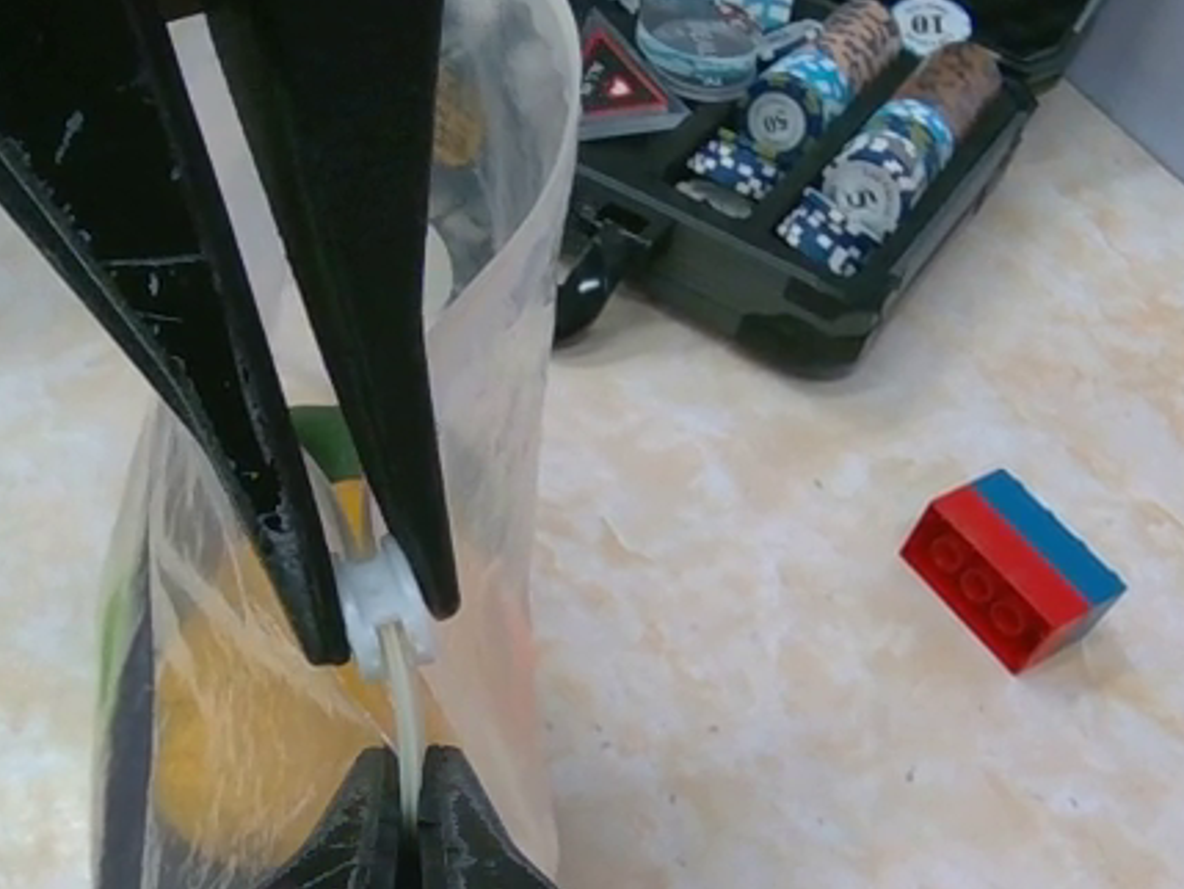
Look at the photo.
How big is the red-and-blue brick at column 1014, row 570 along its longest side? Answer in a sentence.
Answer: I'd guess 7.0 cm.
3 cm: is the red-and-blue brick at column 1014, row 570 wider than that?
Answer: yes
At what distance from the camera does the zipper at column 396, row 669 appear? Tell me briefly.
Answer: Maybe 13.2 cm.
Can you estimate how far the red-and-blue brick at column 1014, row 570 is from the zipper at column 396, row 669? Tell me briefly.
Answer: Close to 35.5 cm.
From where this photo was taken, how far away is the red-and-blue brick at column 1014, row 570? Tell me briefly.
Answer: About 42.0 cm from the camera.
